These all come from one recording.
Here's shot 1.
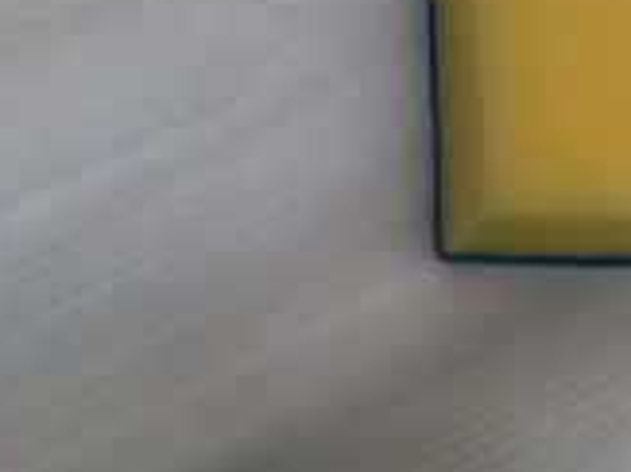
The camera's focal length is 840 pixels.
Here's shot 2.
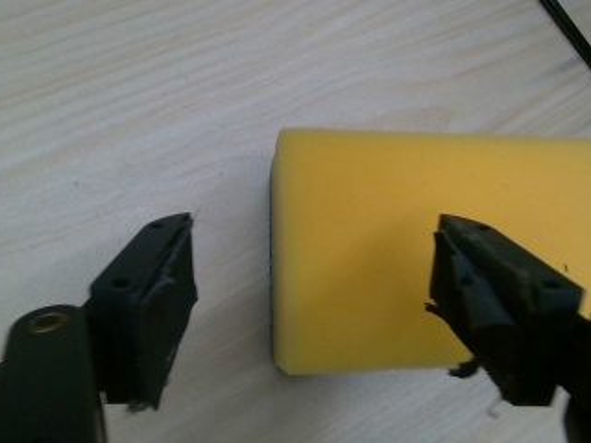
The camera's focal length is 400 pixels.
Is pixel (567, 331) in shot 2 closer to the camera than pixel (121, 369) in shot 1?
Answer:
yes
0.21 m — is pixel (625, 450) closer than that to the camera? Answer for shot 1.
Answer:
yes
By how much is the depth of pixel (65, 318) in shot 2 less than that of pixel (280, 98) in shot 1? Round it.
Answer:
0.09 m
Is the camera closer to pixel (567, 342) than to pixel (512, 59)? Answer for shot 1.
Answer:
no
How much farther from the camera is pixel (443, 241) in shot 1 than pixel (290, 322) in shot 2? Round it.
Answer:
0.03 m
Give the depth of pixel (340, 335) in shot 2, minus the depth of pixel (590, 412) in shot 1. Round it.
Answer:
-0.03 m
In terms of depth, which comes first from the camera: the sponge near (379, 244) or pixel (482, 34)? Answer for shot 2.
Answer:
the sponge near (379, 244)
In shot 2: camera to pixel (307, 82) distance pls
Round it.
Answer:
0.16 m
